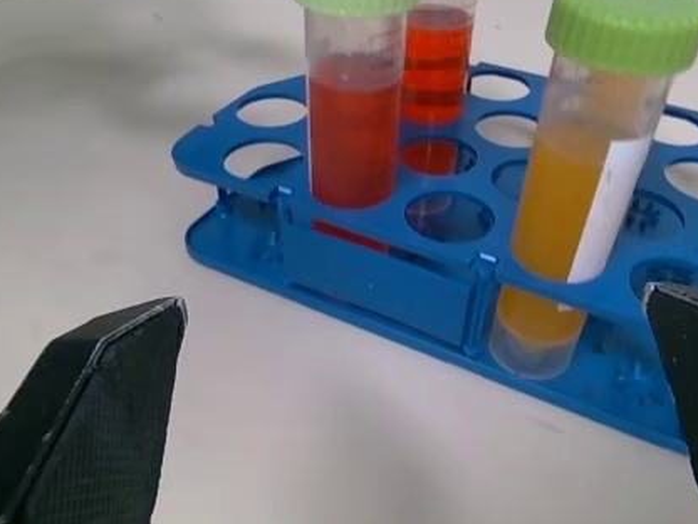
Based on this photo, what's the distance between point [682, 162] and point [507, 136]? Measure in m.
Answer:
Estimated: 0.065 metres.
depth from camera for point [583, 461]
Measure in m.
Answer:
Somewhere near 0.195 metres.
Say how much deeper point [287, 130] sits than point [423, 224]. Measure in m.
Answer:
Approximately 0.036 metres.
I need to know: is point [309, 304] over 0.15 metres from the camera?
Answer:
yes
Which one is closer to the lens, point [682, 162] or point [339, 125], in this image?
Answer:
Point [339, 125], it seems.
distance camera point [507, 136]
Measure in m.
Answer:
0.264 metres, roughly.
